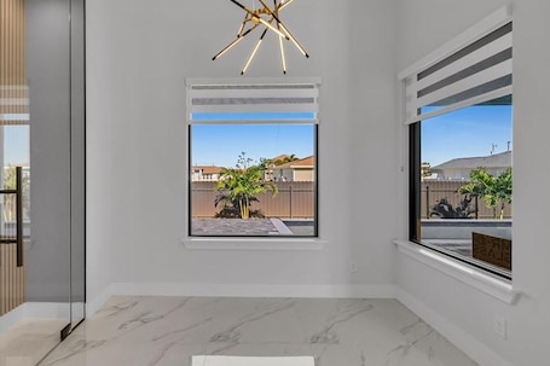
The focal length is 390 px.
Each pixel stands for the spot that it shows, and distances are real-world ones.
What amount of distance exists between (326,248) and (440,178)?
1.19 meters

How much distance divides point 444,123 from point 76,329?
3.27 metres

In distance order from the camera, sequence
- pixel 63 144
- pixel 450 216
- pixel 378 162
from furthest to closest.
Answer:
pixel 378 162 → pixel 450 216 → pixel 63 144

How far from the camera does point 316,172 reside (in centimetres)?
391

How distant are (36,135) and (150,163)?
55.3 inches

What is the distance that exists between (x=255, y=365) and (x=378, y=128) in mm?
2411

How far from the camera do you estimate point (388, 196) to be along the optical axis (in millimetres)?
3858

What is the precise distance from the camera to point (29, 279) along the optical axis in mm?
2221

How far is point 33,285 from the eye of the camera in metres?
2.26

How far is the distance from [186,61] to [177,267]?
2.01 meters

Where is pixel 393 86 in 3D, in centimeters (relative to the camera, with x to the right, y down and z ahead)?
(110, -92, 381)

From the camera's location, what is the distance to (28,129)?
87.3 inches

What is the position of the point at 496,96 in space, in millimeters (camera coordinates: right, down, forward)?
(1330, -533, 2524)

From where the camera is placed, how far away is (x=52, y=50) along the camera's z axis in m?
2.46

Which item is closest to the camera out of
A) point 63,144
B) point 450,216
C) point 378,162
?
point 63,144

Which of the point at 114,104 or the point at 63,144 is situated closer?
the point at 63,144

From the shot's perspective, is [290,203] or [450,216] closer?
[450,216]

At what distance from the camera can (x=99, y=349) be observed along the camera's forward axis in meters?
2.55

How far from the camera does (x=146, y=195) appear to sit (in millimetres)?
3697

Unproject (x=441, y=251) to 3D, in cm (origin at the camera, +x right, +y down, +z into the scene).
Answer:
(131, 54, 329)

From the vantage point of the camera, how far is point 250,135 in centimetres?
389

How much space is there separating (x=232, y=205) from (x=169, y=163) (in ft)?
2.54

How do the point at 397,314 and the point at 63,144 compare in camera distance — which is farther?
the point at 397,314
